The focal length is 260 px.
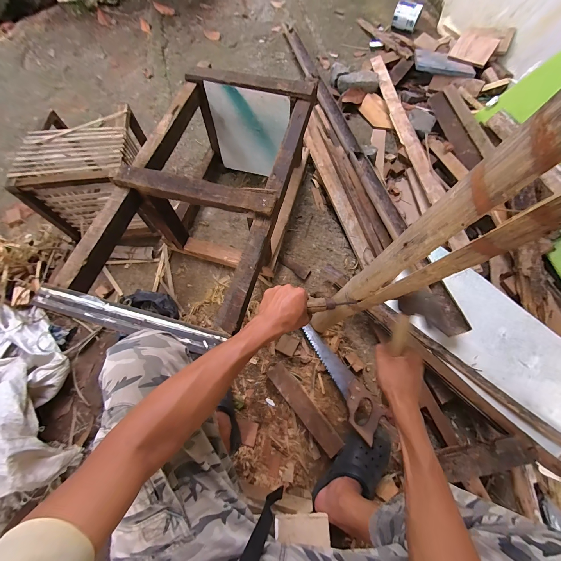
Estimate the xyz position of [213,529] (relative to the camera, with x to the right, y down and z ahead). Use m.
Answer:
(-0.096, 0.354, 0.369)

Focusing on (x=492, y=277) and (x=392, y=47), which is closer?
(x=492, y=277)

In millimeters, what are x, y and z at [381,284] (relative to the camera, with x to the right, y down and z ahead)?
(162, 6, 417)

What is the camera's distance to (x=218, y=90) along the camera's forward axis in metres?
0.832

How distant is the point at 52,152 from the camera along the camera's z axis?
0.832 meters

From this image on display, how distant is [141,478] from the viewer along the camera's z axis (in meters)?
0.279

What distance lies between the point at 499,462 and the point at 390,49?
1794mm

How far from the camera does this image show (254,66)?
139.7cm

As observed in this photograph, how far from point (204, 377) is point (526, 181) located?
1.279 ft

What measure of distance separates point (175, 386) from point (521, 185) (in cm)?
40.9

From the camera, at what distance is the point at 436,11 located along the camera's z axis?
4.838 feet

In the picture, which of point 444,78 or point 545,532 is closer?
point 545,532

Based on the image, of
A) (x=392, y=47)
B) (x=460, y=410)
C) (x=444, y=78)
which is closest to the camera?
(x=460, y=410)

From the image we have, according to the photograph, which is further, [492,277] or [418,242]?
[492,277]

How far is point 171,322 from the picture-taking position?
1.725ft

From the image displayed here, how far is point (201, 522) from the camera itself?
1.199ft

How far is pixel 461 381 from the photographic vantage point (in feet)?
2.400

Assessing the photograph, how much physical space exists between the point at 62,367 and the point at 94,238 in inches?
17.47

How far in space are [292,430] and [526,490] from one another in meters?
0.625

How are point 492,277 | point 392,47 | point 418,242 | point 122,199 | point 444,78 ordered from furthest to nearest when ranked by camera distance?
1. point 392,47
2. point 444,78
3. point 492,277
4. point 122,199
5. point 418,242

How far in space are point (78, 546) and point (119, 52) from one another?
7.030 feet

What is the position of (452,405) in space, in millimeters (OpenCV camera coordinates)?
(512, 372, 773)

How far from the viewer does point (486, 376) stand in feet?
2.480
